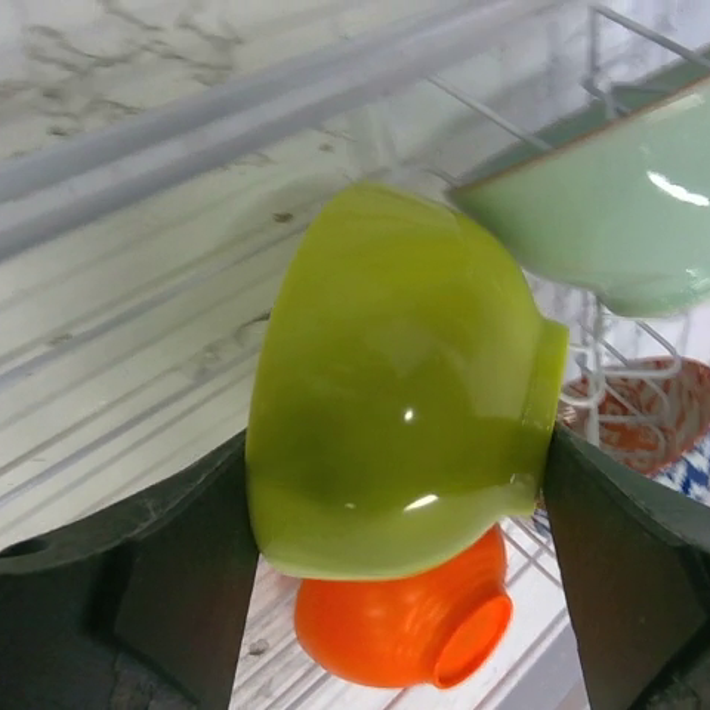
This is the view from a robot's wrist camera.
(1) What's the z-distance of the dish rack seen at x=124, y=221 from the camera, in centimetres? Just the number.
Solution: 16.4
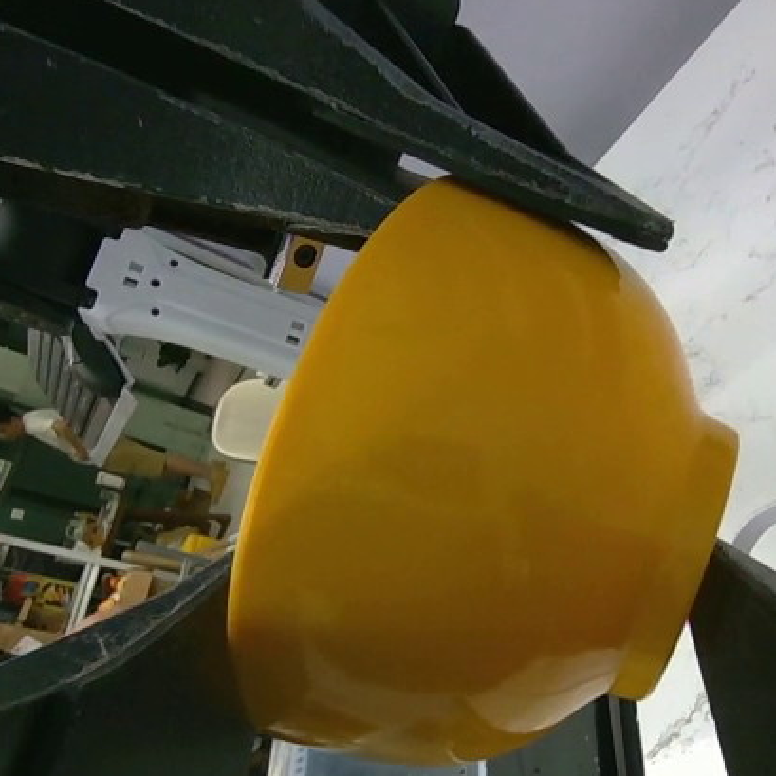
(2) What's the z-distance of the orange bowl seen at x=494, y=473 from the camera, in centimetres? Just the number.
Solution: 9.7
